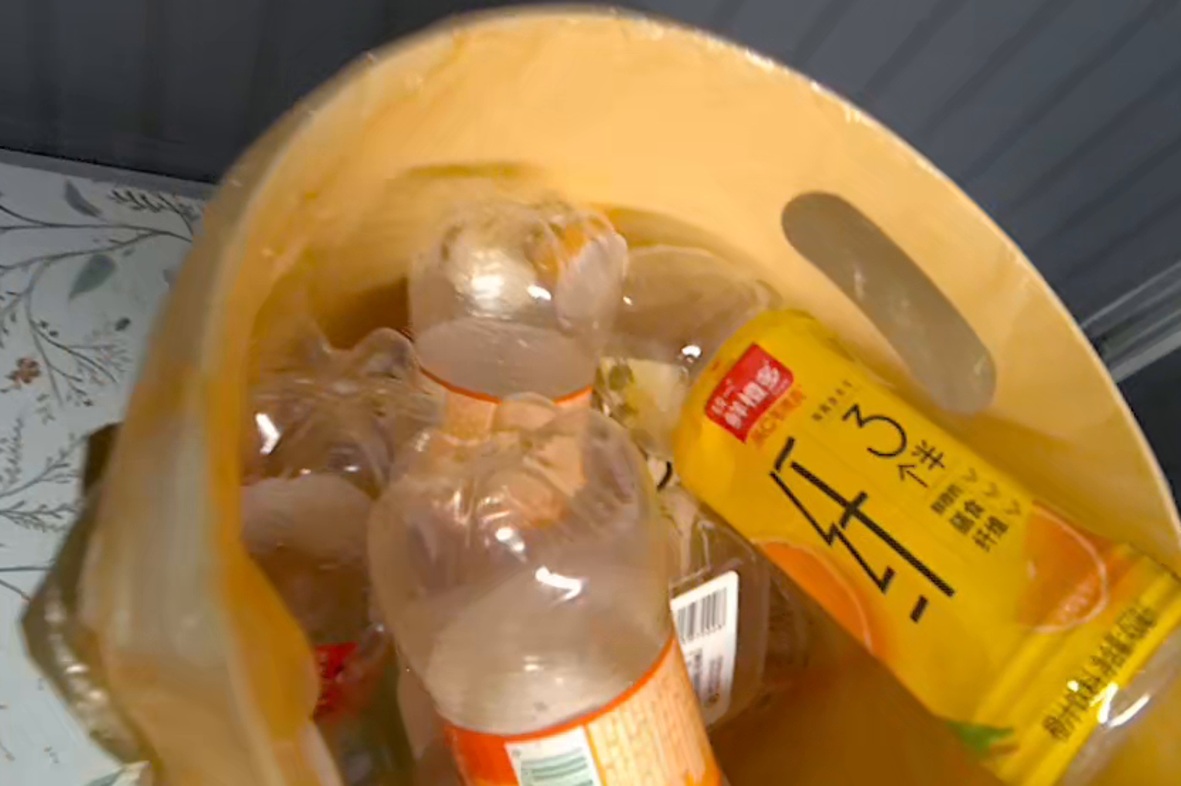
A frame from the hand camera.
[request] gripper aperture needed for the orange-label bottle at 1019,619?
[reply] 2.1 inches
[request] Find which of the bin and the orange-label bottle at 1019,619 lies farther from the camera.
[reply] the bin
